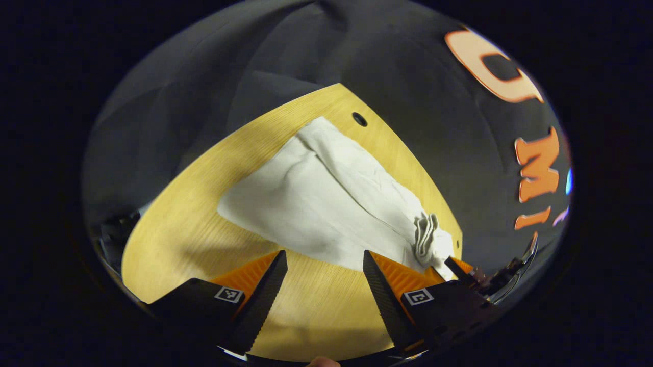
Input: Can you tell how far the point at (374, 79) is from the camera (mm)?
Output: About 438 mm from the camera.
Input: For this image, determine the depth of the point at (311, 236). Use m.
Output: It's roughly 0.195 m from the lens.
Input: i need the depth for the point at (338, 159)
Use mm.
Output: Close to 263 mm.
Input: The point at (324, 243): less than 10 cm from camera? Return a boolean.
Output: False
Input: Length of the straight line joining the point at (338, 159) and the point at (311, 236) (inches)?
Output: Just about 5.7 in.
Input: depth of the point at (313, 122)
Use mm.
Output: 277 mm from the camera.
